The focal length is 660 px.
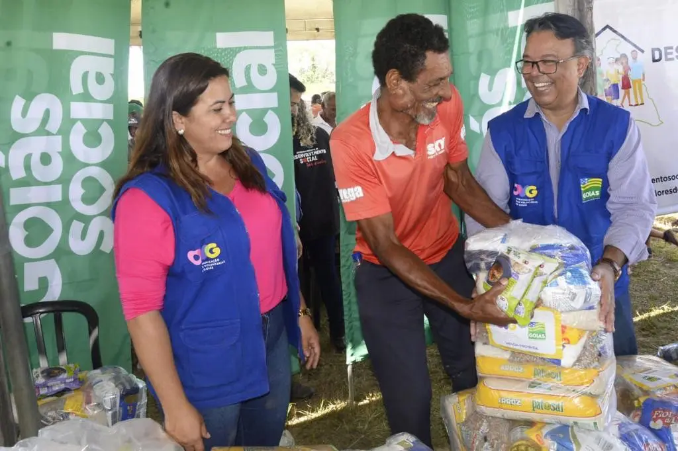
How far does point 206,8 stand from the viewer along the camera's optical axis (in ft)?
11.9

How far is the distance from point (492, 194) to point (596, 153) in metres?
0.39

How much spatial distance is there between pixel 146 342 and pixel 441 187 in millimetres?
1268

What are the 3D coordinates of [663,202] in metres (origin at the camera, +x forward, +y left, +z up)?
(5.11, -2.53, 0.18)

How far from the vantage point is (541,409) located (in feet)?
6.11

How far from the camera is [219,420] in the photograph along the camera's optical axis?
1949 mm

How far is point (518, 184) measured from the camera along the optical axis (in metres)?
2.34

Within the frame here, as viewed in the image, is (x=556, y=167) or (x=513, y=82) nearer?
(x=556, y=167)

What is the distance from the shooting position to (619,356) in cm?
235

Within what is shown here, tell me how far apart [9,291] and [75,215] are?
202cm

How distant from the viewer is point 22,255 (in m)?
3.51

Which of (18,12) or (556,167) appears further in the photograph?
(18,12)

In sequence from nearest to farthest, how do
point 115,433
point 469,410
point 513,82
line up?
point 115,433
point 469,410
point 513,82

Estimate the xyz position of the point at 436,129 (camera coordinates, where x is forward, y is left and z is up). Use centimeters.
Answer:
(239, -36, 35)

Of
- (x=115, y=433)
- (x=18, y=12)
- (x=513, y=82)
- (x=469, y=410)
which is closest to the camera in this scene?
(x=115, y=433)

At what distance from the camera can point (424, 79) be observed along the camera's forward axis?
216cm

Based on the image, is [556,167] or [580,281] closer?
[580,281]

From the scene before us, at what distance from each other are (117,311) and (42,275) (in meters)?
0.47

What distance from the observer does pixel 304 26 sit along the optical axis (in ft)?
20.8

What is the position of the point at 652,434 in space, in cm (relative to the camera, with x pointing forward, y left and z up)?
(198, -95, -63)

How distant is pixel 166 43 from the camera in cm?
359

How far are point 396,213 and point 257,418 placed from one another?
0.86 meters

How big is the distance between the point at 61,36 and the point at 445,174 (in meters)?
2.19
